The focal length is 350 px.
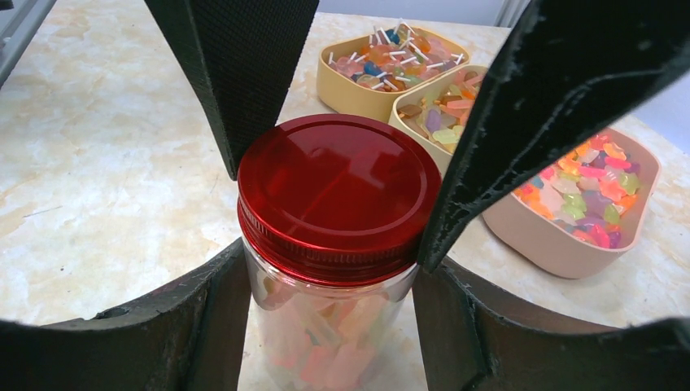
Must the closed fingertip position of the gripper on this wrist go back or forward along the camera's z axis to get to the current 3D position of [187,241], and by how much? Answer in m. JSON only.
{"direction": "forward", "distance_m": 0.073}

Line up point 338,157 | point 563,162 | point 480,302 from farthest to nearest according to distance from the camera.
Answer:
point 563,162
point 338,157
point 480,302

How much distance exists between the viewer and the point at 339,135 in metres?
0.117

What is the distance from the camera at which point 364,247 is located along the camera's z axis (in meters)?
0.087

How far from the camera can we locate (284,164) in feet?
0.341

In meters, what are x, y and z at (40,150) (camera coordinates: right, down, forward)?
(-0.221, -0.035, 0.252)

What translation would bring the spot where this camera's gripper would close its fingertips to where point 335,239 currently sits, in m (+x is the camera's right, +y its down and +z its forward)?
(0.002, -0.010, -0.061)

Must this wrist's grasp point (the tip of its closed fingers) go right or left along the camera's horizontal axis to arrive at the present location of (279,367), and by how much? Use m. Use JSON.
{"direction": "left", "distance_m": 0.025}

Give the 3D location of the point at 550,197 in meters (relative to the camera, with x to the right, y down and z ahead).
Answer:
(0.180, 0.000, 0.307)

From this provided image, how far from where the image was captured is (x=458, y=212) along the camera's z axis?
73mm

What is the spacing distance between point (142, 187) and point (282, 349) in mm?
175

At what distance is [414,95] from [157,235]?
239 mm

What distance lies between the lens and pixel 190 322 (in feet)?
0.262

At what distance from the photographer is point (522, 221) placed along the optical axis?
241mm

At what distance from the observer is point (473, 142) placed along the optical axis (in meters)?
0.061

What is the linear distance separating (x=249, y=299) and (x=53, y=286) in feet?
0.446

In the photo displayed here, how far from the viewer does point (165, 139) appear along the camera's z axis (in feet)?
0.927

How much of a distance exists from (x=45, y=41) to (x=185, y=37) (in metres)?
0.396

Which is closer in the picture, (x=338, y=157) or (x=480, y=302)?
(x=480, y=302)

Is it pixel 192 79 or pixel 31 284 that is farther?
pixel 31 284

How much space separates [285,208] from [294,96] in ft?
0.948

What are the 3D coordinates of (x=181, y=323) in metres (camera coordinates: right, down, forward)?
(-0.035, 0.027, 0.075)

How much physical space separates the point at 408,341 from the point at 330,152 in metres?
0.140

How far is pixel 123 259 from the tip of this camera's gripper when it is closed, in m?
0.141

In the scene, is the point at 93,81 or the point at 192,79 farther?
the point at 93,81

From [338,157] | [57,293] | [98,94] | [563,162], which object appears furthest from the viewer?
[563,162]

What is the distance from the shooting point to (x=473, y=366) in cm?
8.1
